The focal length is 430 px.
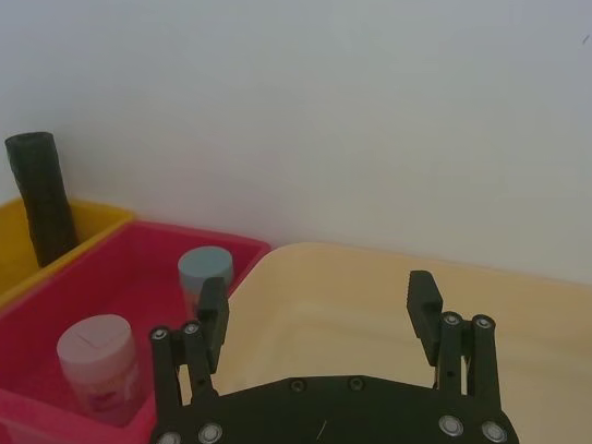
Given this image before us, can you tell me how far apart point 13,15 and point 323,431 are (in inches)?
21.77

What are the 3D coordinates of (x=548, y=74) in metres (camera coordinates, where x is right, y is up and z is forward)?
(0.184, 0.107, 0.303)

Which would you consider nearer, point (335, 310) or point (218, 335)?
point (218, 335)

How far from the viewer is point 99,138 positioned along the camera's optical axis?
0.496 m

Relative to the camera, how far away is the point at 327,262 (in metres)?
0.434

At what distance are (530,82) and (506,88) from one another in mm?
16

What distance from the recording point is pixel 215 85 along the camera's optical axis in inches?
16.31

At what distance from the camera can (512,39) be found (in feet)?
0.992

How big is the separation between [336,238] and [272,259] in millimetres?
71

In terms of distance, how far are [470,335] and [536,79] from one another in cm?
24.6

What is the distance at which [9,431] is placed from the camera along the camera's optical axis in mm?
303

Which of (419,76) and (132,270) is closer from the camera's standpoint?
(419,76)

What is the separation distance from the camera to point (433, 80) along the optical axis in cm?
33.6

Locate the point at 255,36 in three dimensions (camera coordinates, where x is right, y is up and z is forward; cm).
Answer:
(-3.6, 16.6, 37.8)

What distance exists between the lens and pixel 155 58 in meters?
0.425

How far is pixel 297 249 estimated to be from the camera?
16.98 inches

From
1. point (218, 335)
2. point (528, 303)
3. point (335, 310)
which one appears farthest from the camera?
point (335, 310)

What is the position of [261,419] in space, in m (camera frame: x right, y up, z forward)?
(-0.009, -0.049, 0.108)

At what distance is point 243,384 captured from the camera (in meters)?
0.380

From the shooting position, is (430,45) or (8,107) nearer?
(430,45)

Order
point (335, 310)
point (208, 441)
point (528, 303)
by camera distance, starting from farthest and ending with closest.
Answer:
point (335, 310) > point (528, 303) > point (208, 441)

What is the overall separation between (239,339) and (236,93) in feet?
0.752

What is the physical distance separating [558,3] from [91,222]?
52.0cm
